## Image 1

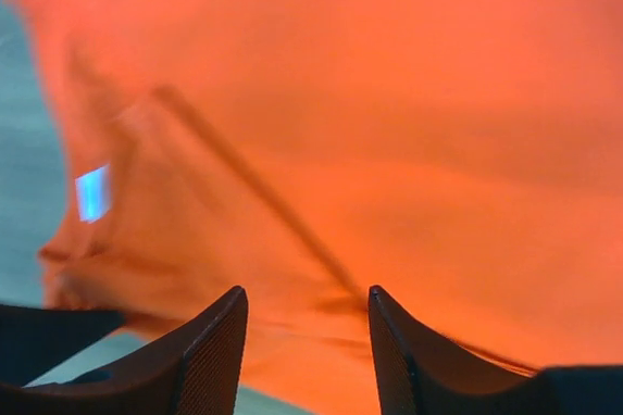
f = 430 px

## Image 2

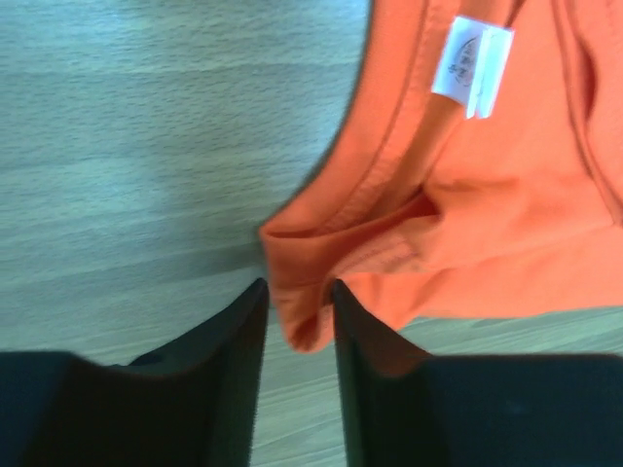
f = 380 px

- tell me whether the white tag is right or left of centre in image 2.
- right
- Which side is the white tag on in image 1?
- left
